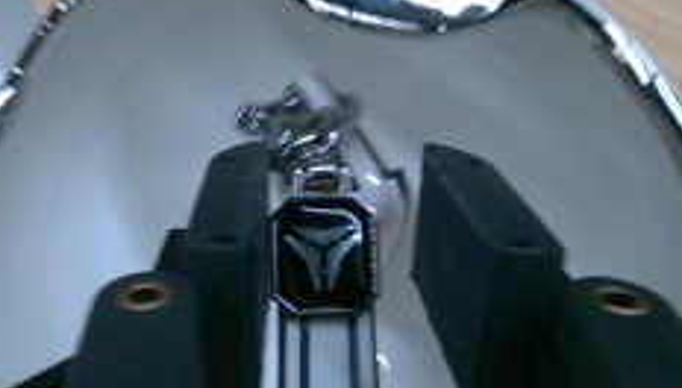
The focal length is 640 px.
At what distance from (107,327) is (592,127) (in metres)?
0.09

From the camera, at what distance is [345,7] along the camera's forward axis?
0.316 ft

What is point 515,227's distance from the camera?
80 millimetres

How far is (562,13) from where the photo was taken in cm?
10.1

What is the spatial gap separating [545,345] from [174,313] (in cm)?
4.3

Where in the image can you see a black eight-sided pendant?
(327, 254)

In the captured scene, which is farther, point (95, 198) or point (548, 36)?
point (95, 198)

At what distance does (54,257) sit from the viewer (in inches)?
5.10

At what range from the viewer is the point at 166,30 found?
0.13m

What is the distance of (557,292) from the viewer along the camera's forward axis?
7.6cm

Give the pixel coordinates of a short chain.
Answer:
(304, 119)

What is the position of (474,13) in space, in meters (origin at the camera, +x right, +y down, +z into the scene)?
(0.020, -0.027, 0.096)

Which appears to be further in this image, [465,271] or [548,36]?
[548,36]

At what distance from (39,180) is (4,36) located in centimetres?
8.2

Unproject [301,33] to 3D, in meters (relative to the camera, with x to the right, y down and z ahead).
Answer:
(-0.009, -0.034, 0.134)

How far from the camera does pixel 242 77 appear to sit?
0.467 feet

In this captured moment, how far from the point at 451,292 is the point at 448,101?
0.183ft

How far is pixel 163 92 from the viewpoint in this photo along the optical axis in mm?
142

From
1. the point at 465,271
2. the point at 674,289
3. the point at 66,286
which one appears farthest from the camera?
the point at 66,286
